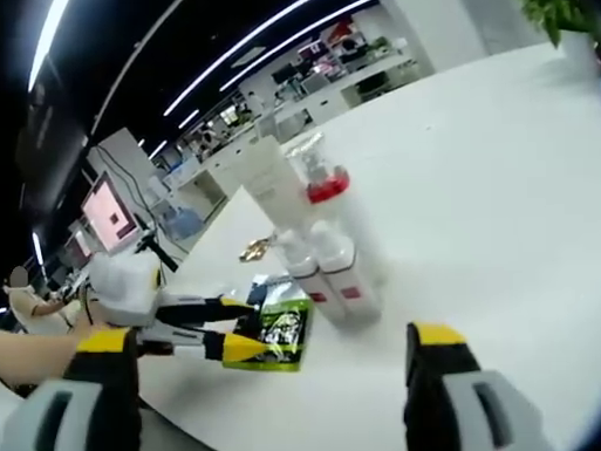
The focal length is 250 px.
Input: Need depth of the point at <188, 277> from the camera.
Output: roughly 554 millimetres
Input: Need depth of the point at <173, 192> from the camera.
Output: roughly 3414 millimetres
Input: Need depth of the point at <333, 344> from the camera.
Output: roughly 224 millimetres
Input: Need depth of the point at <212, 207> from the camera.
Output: roughly 3801 millimetres
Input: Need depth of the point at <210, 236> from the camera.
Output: roughly 700 millimetres
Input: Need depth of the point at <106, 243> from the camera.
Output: roughly 714 millimetres
